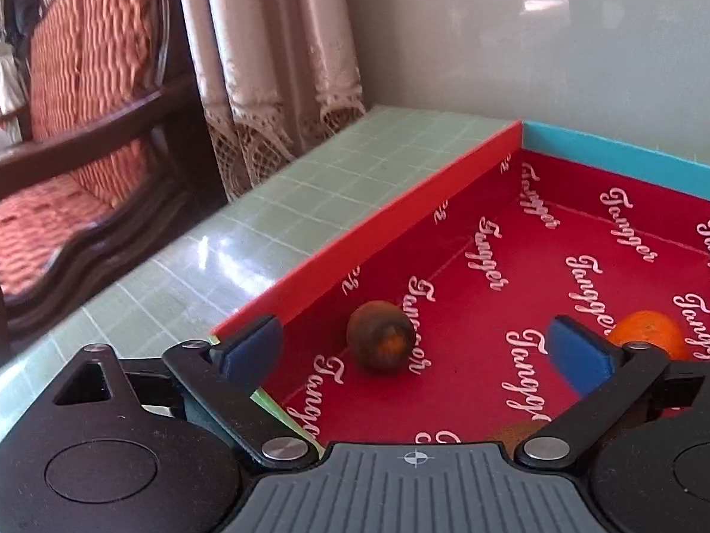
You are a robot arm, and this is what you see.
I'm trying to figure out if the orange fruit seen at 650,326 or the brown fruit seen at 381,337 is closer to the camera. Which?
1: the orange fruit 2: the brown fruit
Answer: 1
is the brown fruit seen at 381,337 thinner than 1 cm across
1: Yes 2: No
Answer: 2
